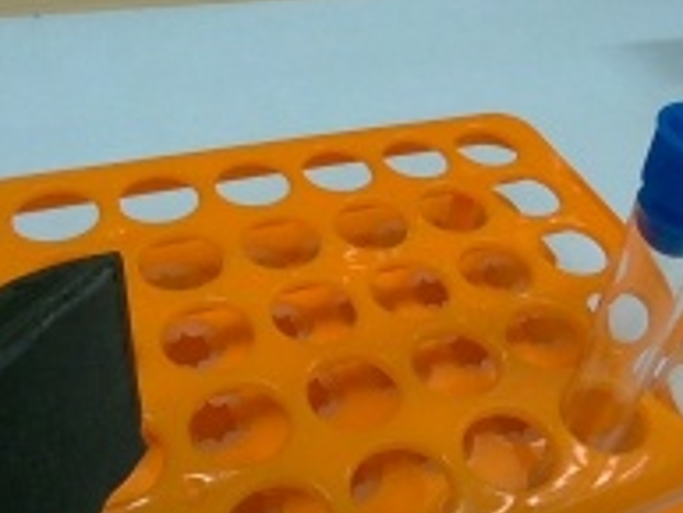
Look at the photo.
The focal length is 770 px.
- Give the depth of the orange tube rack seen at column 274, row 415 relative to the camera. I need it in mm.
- approximately 148 mm
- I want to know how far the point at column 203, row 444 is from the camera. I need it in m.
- approximately 0.146 m
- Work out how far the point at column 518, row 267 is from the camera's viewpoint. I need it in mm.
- approximately 183 mm
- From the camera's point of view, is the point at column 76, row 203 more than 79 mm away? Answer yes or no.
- yes
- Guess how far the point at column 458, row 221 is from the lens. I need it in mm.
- approximately 202 mm
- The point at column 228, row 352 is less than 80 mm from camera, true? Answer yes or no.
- no
